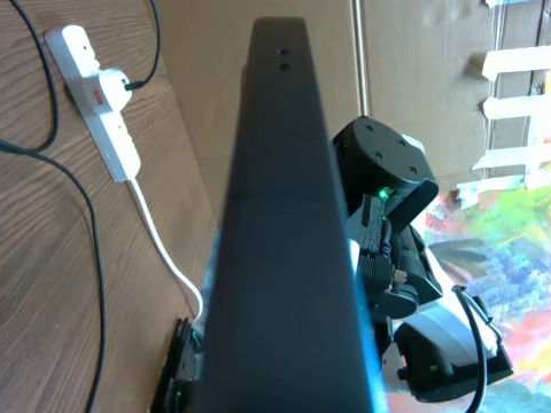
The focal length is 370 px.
1. For this image, determine the depth of the spot at pixel (413, 93). A rough figure will do. Say it as you would aloud.
eighty-eight centimetres
2. Can you tell how far the spot at pixel (370, 150) is from the camera? A rough figure will do. Say it as you would aloud.
twenty-one centimetres
3. Please tell me the depth of the spot at pixel (513, 161) as seen from the camera. A rough figure will do. Say it as you would aloud.
ninety-eight centimetres
4. Tell me how much more distant the spot at pixel (518, 242) is than the spot at pixel (161, 93). A rough figure will do. Say it as you would aloud.
thirty-two centimetres
